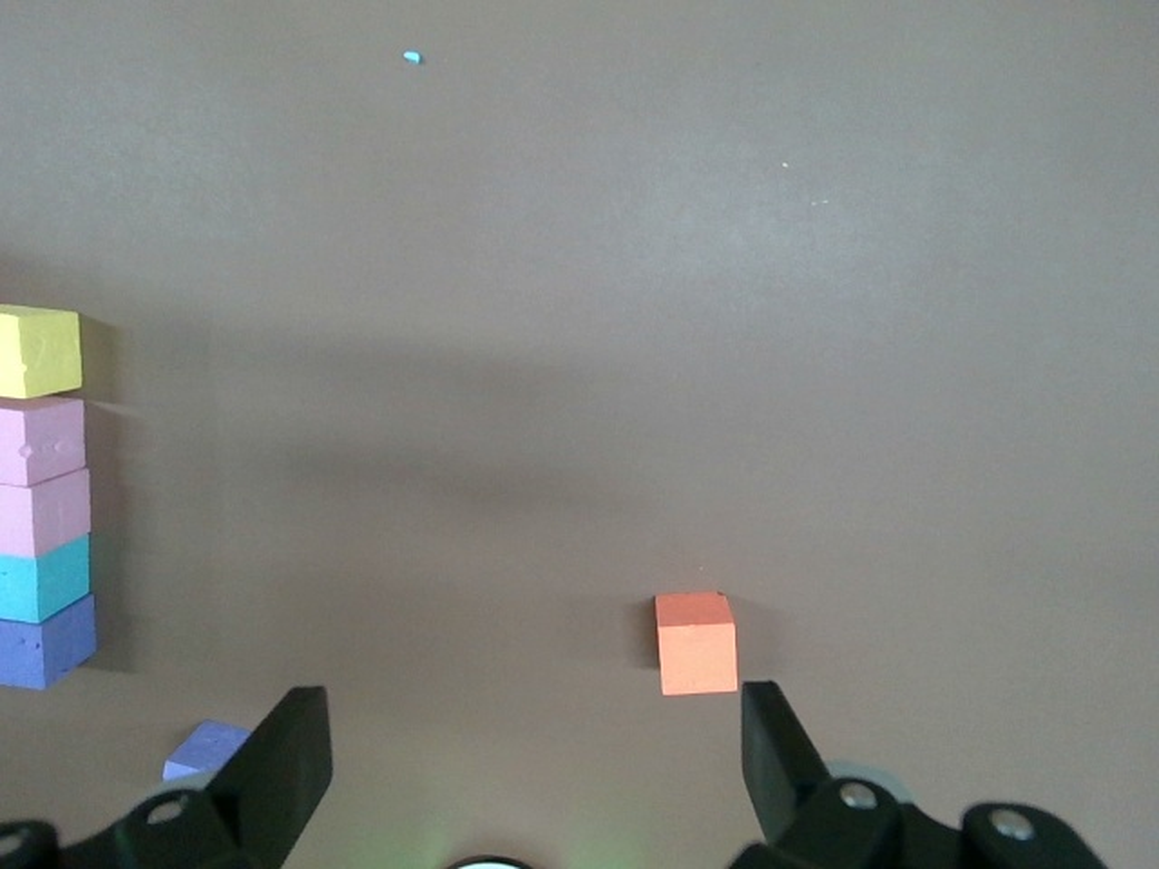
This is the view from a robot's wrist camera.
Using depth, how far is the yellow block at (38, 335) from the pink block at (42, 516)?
14.6 centimetres
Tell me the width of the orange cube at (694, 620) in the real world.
5.8 centimetres
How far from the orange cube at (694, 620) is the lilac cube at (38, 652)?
54.6 centimetres
